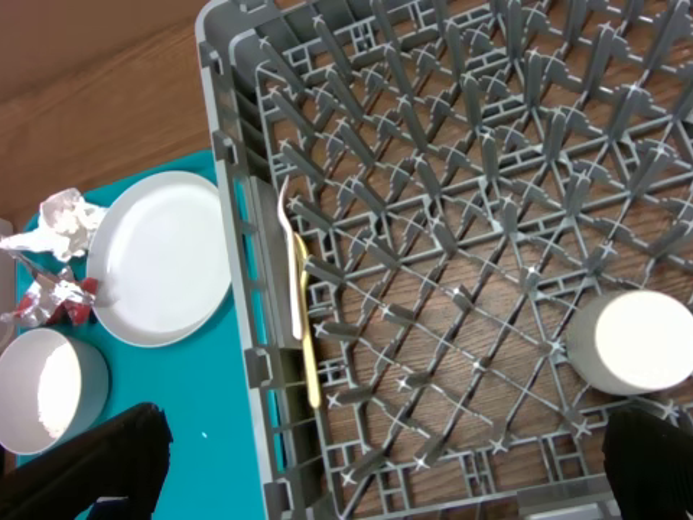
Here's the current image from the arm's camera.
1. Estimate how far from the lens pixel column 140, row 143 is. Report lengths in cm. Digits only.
57.7
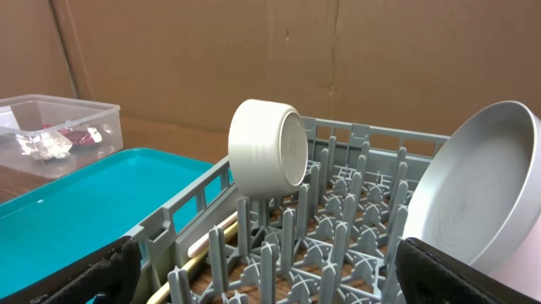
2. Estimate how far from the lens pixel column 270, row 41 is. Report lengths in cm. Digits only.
59.5
